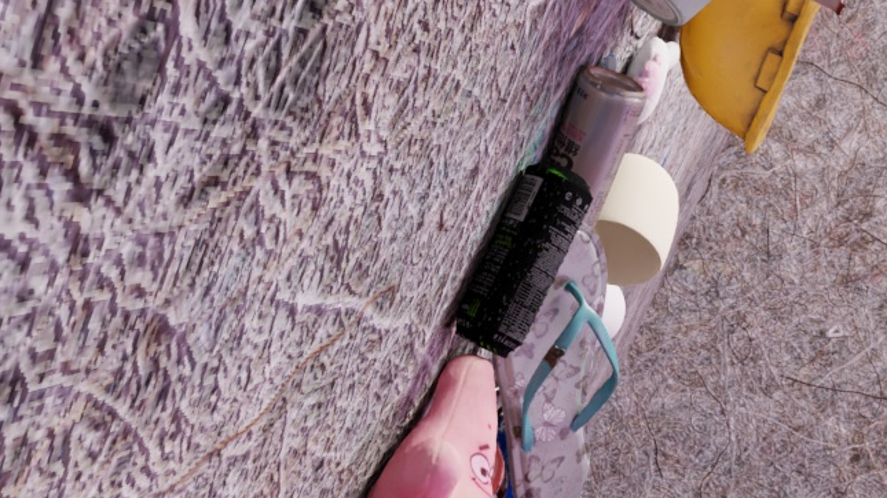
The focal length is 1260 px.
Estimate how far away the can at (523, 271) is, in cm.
89.3
